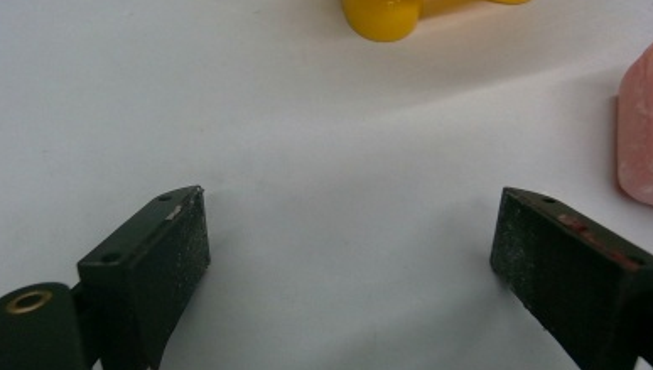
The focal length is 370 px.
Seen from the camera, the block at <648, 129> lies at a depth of 10.6cm.
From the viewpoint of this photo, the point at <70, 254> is 8.7cm away.
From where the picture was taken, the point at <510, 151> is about 12.0cm away.
